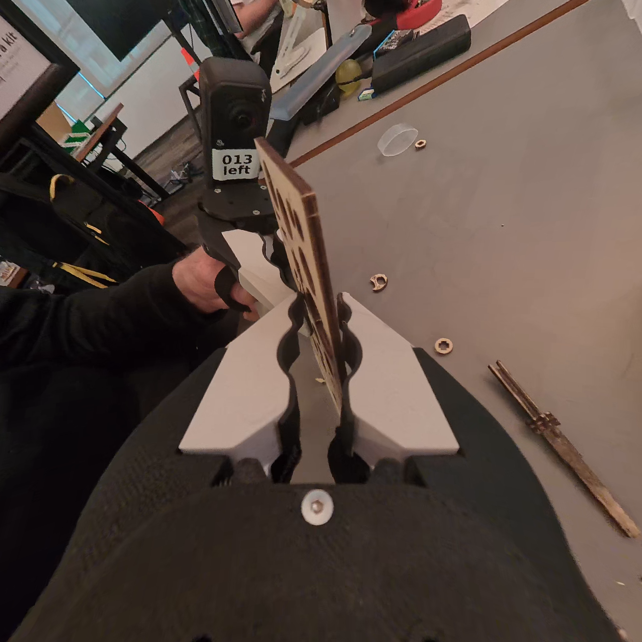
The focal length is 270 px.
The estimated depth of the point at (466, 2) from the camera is 41.8 centimetres.
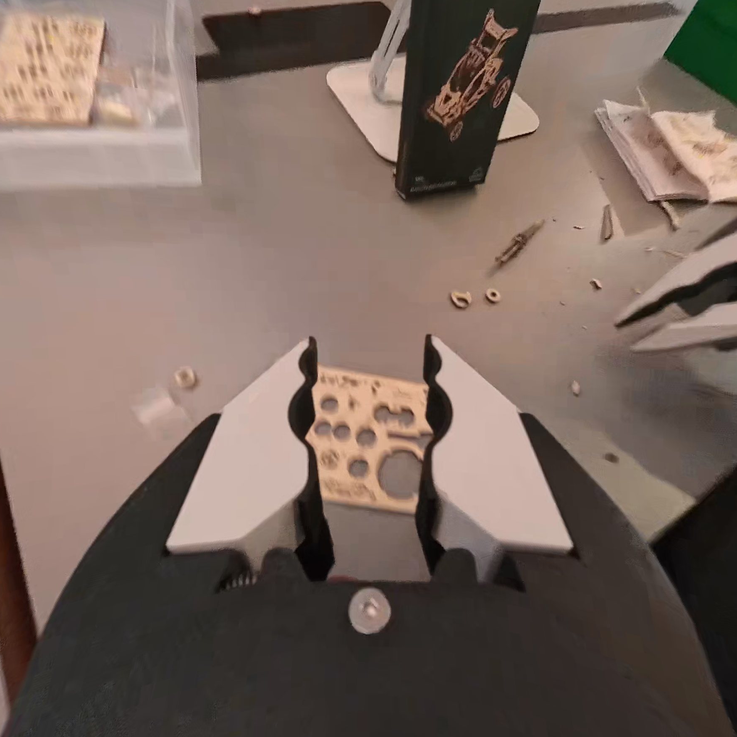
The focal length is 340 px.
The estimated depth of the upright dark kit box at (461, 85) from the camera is 27.4 centimetres.
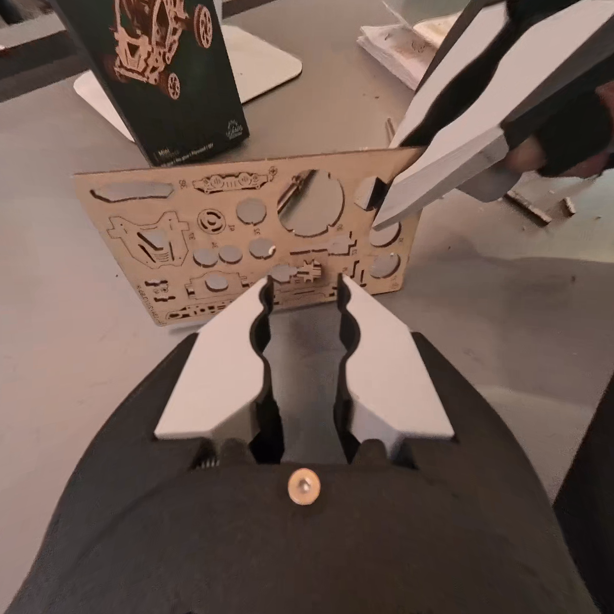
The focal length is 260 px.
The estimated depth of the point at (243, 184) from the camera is 12.3 centimetres.
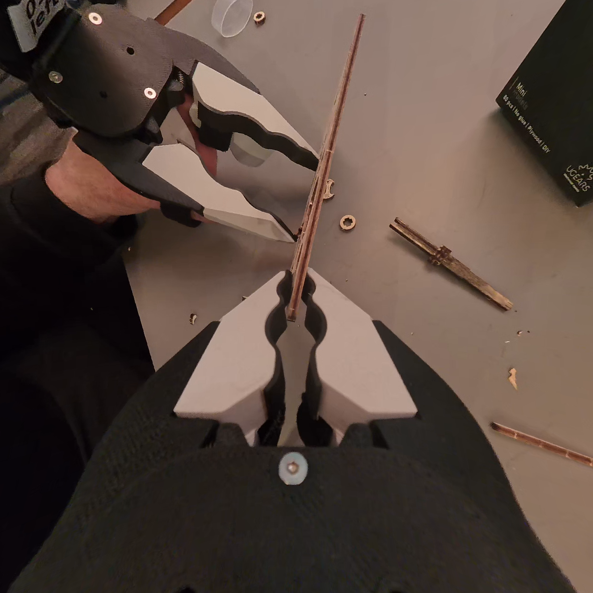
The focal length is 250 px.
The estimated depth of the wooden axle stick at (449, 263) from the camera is 16.5 centimetres.
